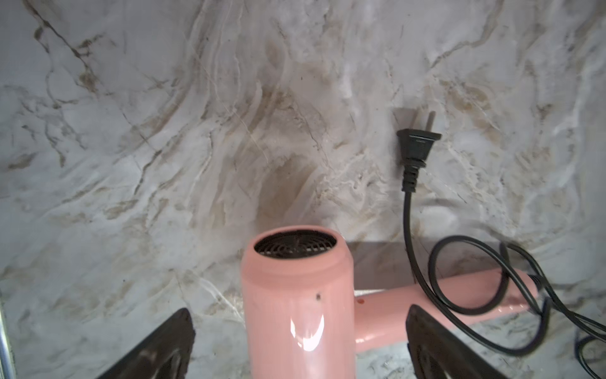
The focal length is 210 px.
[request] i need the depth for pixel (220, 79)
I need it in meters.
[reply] 0.154
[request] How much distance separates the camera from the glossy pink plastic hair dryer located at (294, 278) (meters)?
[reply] 0.112
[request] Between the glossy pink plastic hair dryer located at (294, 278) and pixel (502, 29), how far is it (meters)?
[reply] 0.237
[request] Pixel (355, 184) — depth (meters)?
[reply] 0.178
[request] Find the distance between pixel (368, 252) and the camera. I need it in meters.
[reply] 0.190
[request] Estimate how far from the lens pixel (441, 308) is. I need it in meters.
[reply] 0.166
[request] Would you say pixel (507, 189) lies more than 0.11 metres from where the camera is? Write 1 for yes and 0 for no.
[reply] 1
